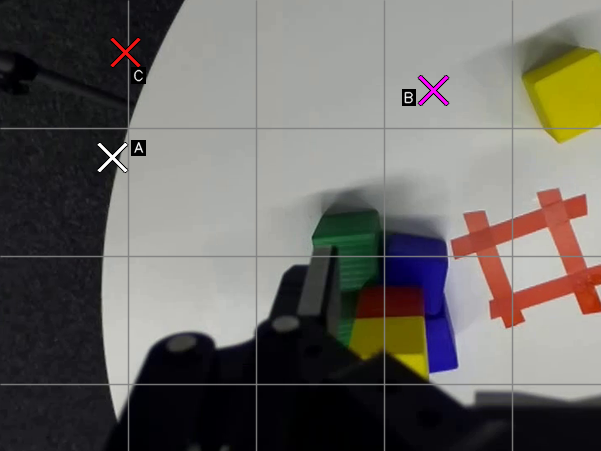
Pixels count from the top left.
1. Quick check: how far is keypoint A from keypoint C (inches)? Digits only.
9.3
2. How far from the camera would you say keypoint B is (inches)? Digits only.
17.4
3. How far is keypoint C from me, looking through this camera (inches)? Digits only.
49.3
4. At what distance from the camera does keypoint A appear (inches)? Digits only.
52.9
